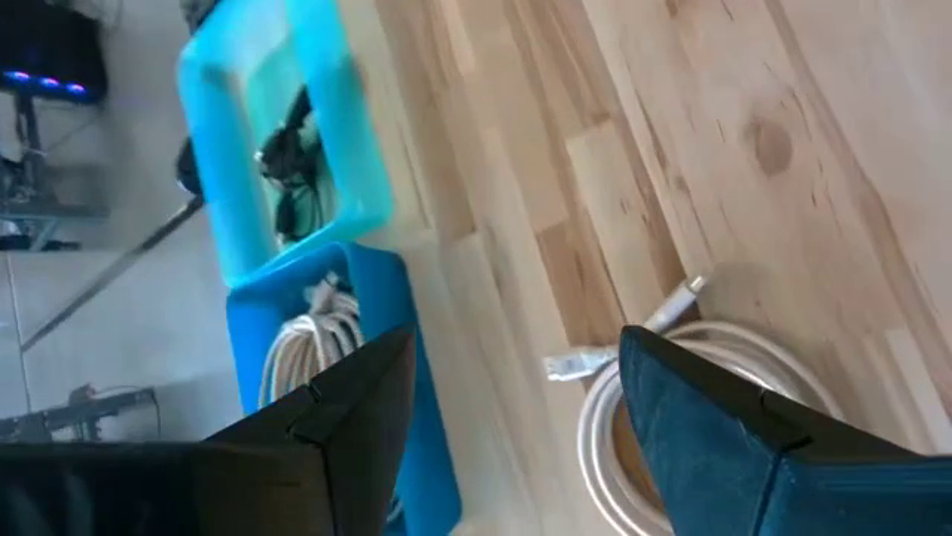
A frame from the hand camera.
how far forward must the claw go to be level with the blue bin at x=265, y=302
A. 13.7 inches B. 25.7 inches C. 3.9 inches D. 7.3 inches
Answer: A
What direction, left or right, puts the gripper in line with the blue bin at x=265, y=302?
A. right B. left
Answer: B
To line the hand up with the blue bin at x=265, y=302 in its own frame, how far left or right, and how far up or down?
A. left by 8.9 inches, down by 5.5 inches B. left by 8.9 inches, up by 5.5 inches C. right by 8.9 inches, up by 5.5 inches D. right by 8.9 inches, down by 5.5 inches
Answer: A
